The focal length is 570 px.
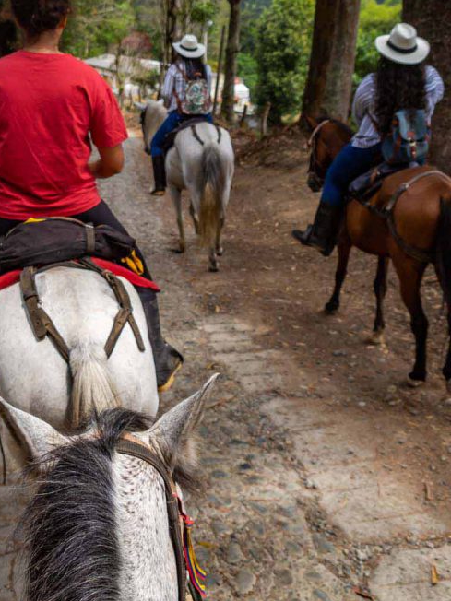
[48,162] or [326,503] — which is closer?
[48,162]

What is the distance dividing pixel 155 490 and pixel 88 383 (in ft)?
2.06

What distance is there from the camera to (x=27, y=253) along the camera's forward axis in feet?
7.59

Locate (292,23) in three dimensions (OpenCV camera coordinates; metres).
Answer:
(3.79, -15.50, 30.53)

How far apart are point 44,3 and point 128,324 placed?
55.5 inches

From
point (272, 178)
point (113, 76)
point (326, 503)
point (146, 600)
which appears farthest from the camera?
point (113, 76)

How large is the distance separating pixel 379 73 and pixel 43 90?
317 cm

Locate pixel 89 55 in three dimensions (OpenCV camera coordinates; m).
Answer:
(-7.67, -13.87, 30.41)

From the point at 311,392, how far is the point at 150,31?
40.9m

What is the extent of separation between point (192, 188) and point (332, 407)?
330cm

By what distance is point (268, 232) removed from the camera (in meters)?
8.56

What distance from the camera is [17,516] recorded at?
3.33m

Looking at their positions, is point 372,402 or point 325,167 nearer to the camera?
point 372,402

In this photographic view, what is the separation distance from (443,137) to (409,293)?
2.82 meters

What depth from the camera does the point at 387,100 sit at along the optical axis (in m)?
4.52

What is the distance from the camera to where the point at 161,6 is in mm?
29390

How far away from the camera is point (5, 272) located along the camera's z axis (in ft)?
7.75

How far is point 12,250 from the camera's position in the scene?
2.32m

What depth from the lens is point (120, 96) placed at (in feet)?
109

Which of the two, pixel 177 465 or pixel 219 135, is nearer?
pixel 177 465

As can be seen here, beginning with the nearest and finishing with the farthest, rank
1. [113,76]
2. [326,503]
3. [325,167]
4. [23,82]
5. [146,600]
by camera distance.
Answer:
[146,600], [23,82], [326,503], [325,167], [113,76]

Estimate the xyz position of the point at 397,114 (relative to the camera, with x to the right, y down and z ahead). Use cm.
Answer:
(137, -148, 447)

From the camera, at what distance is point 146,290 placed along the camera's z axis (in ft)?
8.59
